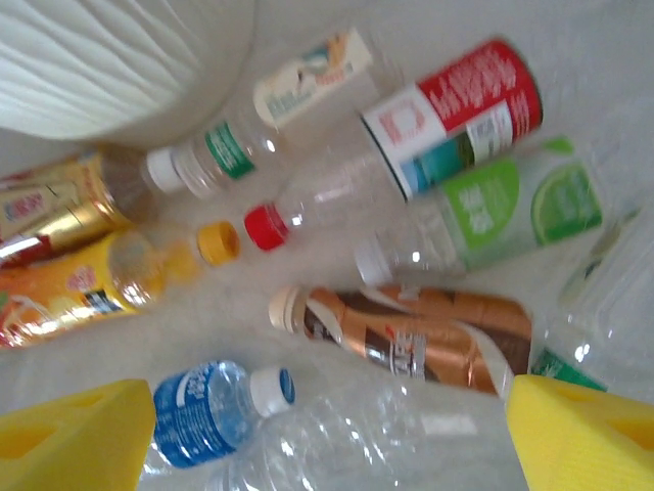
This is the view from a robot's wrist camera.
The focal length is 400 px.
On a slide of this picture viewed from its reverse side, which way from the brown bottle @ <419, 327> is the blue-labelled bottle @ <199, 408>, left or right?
right
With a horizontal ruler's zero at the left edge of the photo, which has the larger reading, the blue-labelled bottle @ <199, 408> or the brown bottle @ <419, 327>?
the brown bottle
